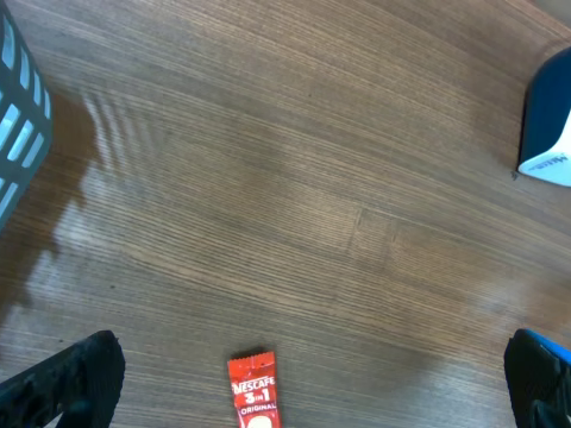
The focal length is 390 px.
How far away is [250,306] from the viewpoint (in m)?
0.298

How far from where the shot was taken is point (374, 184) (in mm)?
332

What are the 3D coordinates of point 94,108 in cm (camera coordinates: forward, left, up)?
(28.9, 13.7, 7.6)

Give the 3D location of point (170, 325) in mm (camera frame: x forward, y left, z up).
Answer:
(284, 82, -80)

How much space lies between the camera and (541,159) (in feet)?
1.108

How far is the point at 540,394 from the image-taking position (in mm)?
77

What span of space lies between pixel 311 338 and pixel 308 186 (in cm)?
12.2

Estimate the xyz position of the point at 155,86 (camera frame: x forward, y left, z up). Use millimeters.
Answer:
(300, 98, 97)

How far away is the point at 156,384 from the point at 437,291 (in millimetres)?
238

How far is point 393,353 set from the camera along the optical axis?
319mm

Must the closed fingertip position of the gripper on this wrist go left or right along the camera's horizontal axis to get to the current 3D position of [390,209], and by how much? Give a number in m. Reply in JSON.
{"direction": "right", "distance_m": 0.086}

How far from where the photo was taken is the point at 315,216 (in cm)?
31.7

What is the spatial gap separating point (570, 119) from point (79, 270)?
0.406 meters

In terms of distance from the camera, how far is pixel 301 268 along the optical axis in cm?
30.9

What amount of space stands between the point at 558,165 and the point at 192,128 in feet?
1.069

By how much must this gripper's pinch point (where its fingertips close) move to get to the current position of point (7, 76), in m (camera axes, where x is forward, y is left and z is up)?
(0.112, 0.147, 0.104)

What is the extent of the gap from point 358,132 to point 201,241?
16.1cm

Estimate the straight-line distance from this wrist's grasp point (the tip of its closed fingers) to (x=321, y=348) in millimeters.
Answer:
225

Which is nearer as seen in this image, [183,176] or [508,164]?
[183,176]

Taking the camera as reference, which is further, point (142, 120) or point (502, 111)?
point (502, 111)

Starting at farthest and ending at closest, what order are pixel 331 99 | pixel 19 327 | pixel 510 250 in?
1. pixel 510 250
2. pixel 331 99
3. pixel 19 327

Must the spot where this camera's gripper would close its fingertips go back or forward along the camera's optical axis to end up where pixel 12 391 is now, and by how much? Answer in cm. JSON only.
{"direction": "back", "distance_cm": 2.6}

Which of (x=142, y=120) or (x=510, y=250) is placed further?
(x=510, y=250)

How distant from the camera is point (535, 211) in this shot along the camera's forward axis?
0.369 metres

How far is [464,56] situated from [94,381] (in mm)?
406

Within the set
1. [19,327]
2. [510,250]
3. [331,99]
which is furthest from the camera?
[510,250]

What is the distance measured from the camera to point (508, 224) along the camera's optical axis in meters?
0.360
